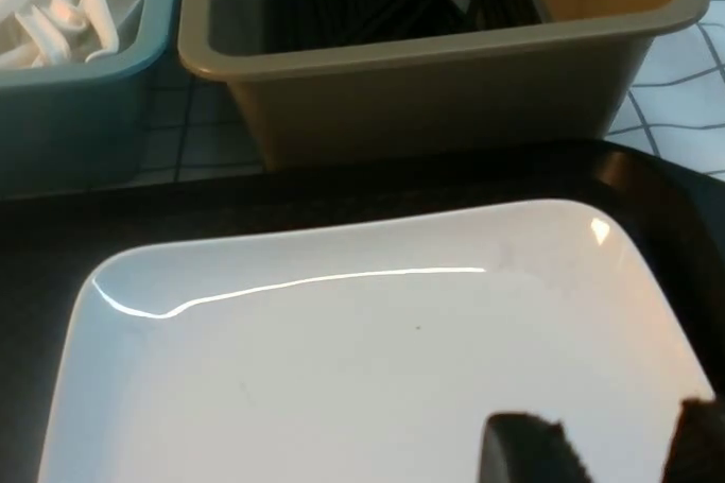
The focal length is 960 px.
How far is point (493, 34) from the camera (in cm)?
42.2
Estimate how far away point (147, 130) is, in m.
0.562
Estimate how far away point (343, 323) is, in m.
0.428
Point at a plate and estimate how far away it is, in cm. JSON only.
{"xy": [294, 363], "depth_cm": 41.5}
